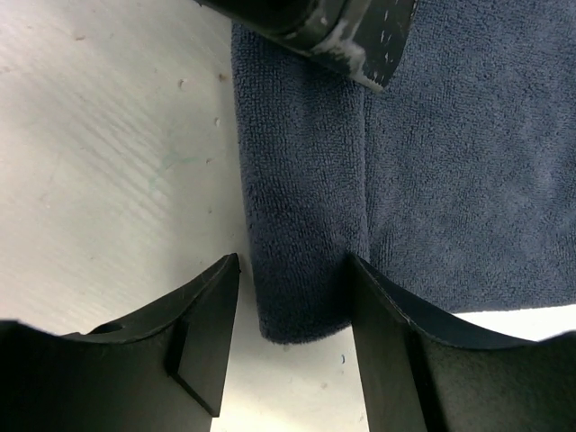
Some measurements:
Which is nearer to us in this shot, the spot at pixel (x=25, y=111) or the spot at pixel (x=141, y=352)? Answer in a sentence.
Answer:
The spot at pixel (x=141, y=352) is nearer the lens.
Depth-wise, the spot at pixel (x=464, y=228) or the spot at pixel (x=84, y=153): which comes first? Answer in a sentence.
Answer:
It looks like the spot at pixel (x=84, y=153) is nearer.
What's the range from the camera to the spot at pixel (x=159, y=274) in centimeters? No need to be exact. Answer in a sentence.
Answer:
It's about 15 cm away.
